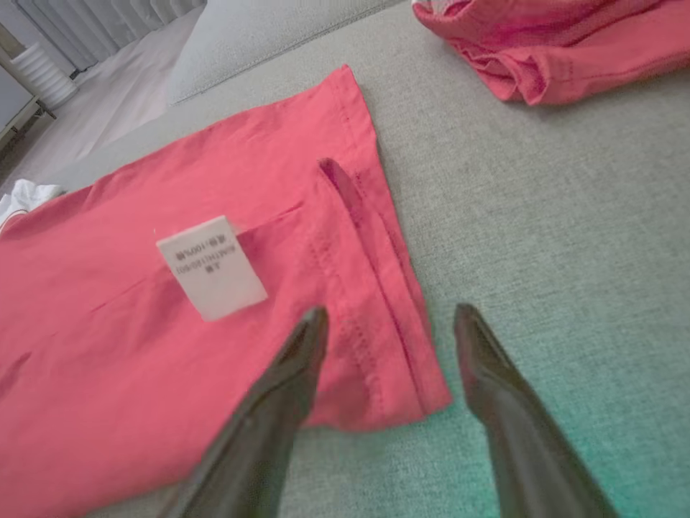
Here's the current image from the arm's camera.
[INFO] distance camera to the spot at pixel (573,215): 12.6 cm.
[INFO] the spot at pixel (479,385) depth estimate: 7.6 cm.
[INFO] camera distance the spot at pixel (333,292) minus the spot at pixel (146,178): -12.9 cm.
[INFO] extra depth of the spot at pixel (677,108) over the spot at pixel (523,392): 6.6 cm.
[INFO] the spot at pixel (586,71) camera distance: 14.7 cm.
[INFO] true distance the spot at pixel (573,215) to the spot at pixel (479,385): 8.8 cm.
